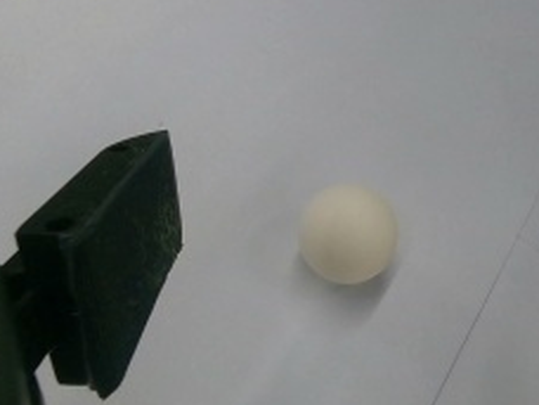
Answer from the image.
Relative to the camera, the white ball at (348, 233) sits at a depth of 190 mm.
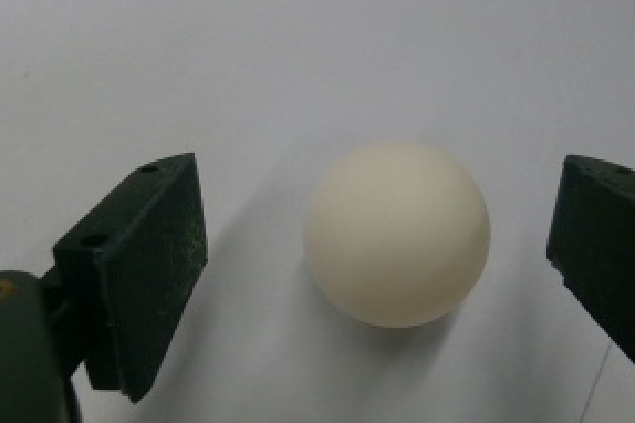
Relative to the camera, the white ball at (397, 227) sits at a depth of 87 mm.
